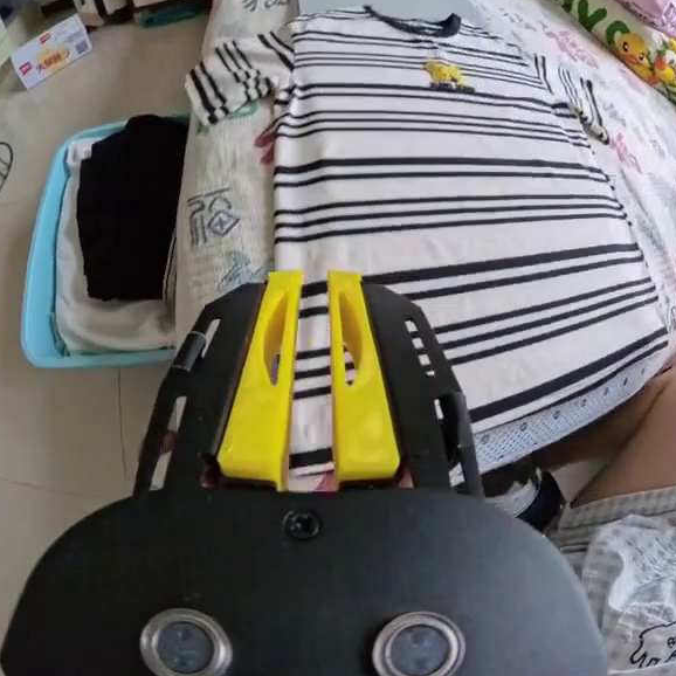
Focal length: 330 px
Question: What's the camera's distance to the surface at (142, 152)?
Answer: 0.49 m

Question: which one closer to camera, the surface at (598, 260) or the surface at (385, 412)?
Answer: The surface at (385, 412)

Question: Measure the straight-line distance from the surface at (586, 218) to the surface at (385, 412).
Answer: 0.49 m

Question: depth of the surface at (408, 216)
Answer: 0.33 m

